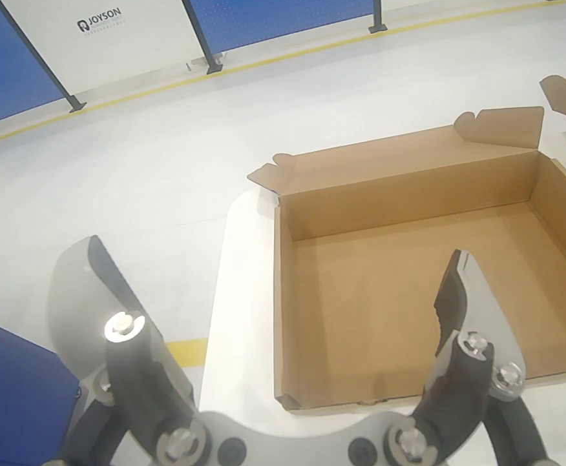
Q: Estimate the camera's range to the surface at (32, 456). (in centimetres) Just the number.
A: 90.9
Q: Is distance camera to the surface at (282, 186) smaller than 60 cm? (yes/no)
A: Yes.
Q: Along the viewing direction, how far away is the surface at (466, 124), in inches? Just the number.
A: 19.6
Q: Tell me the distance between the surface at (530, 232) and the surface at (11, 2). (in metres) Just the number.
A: 4.085
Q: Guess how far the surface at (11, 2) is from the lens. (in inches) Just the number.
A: 104.1
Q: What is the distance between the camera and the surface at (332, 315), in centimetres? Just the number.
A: 33.3
